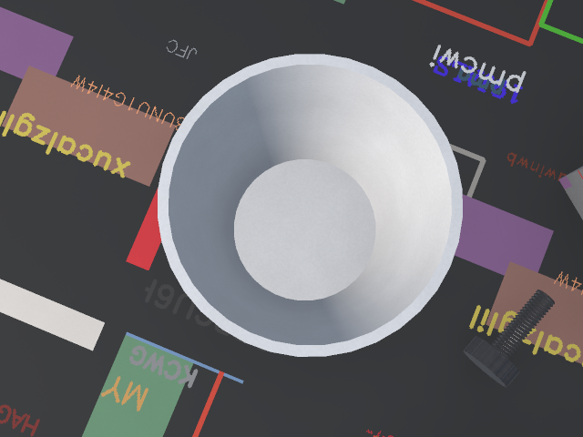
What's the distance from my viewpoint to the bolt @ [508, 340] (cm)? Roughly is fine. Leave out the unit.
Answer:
29
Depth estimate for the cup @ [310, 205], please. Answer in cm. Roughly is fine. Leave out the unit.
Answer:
31
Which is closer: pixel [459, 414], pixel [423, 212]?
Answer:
pixel [423, 212]
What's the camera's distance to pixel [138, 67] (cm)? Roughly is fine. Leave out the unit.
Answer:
31
